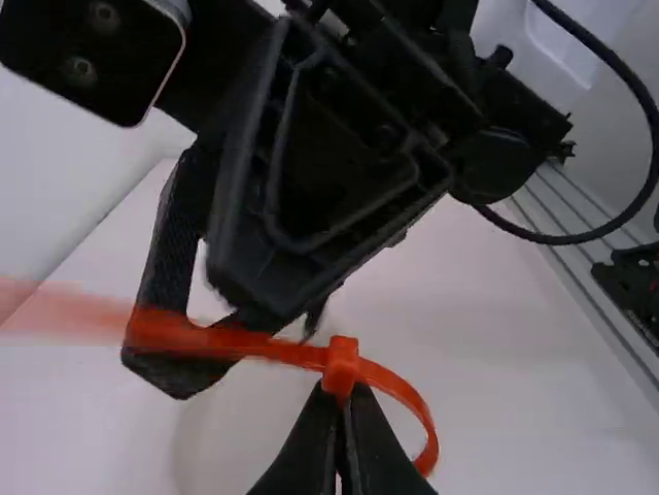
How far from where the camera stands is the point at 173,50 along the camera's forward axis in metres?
0.123

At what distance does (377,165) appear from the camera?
11.1cm

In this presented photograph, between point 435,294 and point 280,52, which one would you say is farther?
point 435,294

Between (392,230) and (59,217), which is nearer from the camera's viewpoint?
(392,230)

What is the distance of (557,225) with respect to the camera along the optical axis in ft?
1.832

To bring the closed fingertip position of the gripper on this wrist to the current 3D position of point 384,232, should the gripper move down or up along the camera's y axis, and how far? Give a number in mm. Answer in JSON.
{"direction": "up", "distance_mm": 39}

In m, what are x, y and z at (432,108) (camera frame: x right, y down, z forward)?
(0.030, -0.045, 0.127)

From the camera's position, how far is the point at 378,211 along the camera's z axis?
93 mm

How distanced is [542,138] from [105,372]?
420 millimetres

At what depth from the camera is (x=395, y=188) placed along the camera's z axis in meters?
0.101

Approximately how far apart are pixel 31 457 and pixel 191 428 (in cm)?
12.5

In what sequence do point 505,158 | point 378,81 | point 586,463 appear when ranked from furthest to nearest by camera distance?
point 586,463 → point 505,158 → point 378,81

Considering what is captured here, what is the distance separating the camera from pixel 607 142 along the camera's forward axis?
73.1cm

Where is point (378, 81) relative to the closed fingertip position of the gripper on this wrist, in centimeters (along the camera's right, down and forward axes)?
(1.2, -8.8, 3.1)

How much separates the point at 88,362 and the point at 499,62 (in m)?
0.441

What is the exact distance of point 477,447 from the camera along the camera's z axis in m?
0.326

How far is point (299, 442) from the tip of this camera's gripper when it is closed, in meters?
0.033

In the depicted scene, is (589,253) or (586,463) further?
(589,253)

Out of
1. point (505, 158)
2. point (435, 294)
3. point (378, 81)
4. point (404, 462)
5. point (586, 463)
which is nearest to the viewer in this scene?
point (404, 462)

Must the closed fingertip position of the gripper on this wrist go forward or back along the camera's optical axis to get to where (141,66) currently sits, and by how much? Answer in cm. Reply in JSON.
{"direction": "forward", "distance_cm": 2.8}

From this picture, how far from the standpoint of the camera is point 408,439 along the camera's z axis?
13.03 inches

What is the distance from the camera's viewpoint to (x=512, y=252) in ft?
1.844

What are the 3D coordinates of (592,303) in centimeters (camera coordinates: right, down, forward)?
(28.8, 5.9, 45.2)

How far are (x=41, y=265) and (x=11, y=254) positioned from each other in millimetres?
49

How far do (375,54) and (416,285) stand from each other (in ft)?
1.325

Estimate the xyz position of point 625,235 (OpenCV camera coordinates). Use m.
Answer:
(0.380, -0.021, 0.527)

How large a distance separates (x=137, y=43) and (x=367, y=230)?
94 millimetres
